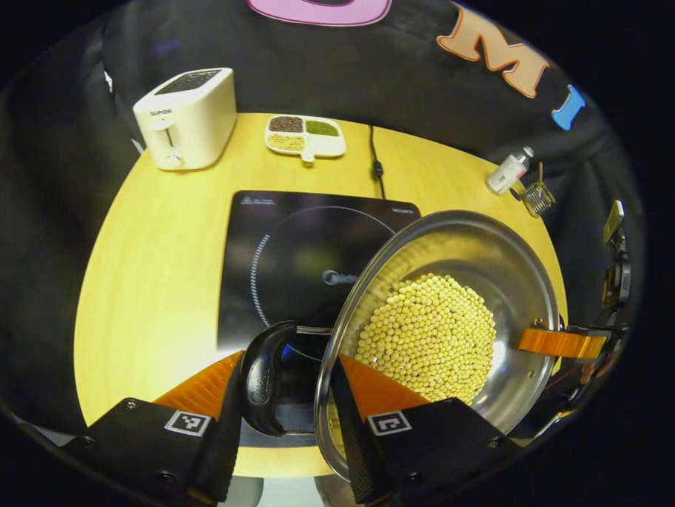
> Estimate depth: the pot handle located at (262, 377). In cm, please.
10.8
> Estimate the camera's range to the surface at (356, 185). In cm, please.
40.5
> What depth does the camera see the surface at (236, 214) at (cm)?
26.2
